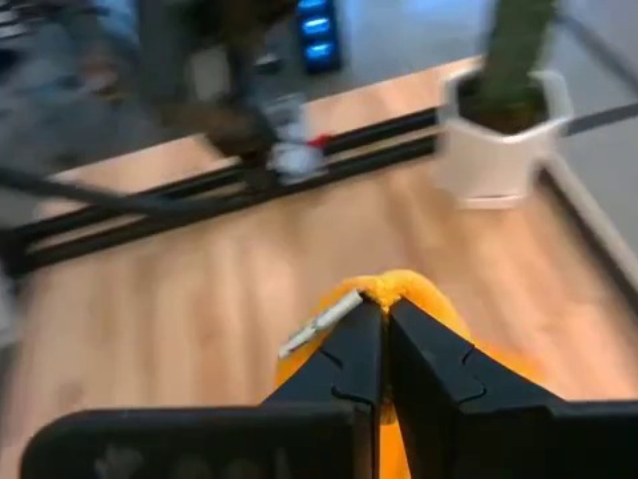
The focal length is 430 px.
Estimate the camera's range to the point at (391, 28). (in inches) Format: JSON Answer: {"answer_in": 89.5}
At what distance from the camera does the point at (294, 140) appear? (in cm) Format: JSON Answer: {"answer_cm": 63.6}
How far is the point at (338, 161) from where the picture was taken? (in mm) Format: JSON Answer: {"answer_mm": 637}
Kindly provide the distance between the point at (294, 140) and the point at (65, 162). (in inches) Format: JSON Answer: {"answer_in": 70.9}
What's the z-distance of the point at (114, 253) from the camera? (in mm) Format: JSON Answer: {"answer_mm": 643}
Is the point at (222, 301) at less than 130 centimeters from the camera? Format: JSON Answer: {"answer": true}
